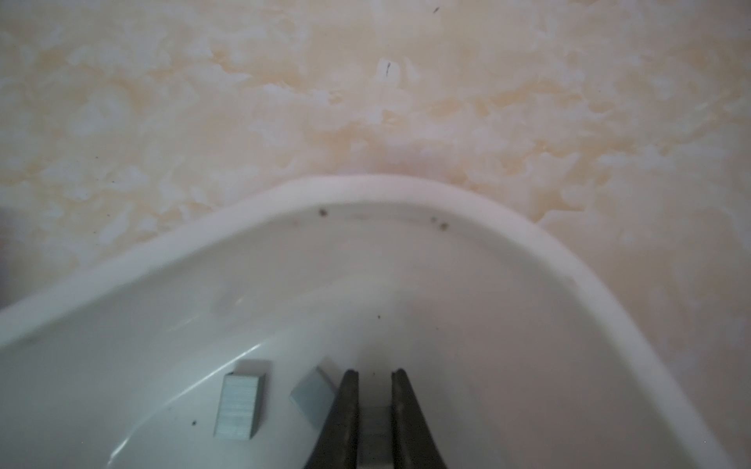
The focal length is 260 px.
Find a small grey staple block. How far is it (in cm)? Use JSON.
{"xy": [238, 414], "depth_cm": 9.2}
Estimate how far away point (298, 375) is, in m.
0.098
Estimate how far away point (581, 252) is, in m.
0.117
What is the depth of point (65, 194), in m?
0.114
